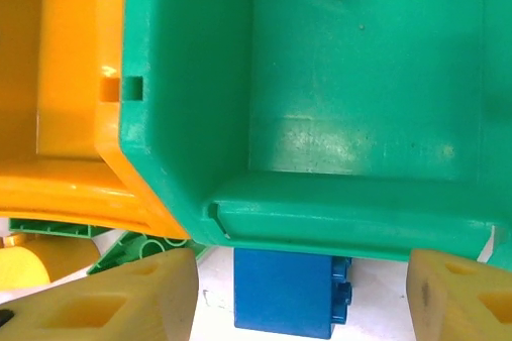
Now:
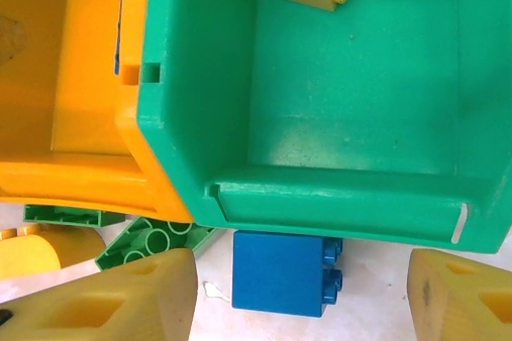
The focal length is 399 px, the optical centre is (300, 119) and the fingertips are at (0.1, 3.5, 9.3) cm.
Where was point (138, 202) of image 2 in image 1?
[130, 217]
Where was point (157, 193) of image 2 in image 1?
[148, 211]
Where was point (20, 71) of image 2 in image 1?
out of view
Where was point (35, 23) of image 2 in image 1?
[7, 17]
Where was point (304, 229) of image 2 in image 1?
[311, 248]
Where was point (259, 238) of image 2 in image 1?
[263, 255]
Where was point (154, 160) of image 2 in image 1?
[142, 183]
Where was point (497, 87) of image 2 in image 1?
out of view
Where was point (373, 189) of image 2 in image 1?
[388, 207]
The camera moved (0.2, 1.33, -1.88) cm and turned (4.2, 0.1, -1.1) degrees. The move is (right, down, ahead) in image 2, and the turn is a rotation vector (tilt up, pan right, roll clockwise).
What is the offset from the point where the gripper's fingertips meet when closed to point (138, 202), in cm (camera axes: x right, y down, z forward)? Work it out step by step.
Match in image 1: (130, 217)
Lens distortion: small
Without the rotation = (130, 217) rotated by (-4.2, -0.1, 1.1) degrees = (123, 245)
Shift in y = 245 - 202 = 43 px
Pixels from centre = 245 - 119 = 126 px
Depth = (focal length * move down - pixels from centre * move ahead) / shift = (399 * 1.33 - 126 * (-1.88)) / 43 = (530.67 - (-236.88)) / 43 = 767.55 / 43 = 17.8 cm
Right of the camera = (x - centre x) * depth / focal length = (138 - 300) * 17.8 / 399 = -7.2 cm
Down from the camera = (y - centre y) * depth / focal length = (202 - 119) * 17.8 / 399 = 3.7 cm
From the fingertips = (right, down, depth) - fingertips = (-7.2, 3.7, 17.8) - (0.1, 3.5, 9.3) = (-7.3, 0.2, 8.5) cm
Between the fingers? no
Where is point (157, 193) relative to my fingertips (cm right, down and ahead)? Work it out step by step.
Match in image 1: (148, 211)
Lens distortion: small
Without the rotation = (148, 211) rotated by (-4.2, -0.1, 1.1) degrees = (142, 239)
Shift in y = 239 - 193 = 46 px
Pixels from centre = 239 - 119 = 120 px
Depth = (focal length * move down - pixels from centre * move ahead) / shift = (399 * 1.33 - 120 * (-1.88)) / 46 = (530.67 - (-225.6)) / 46 = 756.27 / 46 = 16.4 cm
Right of the camera = (x - centre x) * depth / focal length = (157 - 300) * 16.4 / 399 = -5.9 cm
Down from the camera = (y - centre y) * depth / focal length = (193 - 119) * 16.4 / 399 = 3.0 cm
From the fingertips = (right, down, depth) - fingertips = (-5.9, 3.0, 16.4) - (0.1, 3.5, 9.3) = (-6.0, -0.5, 7.1) cm
Between the fingers? no
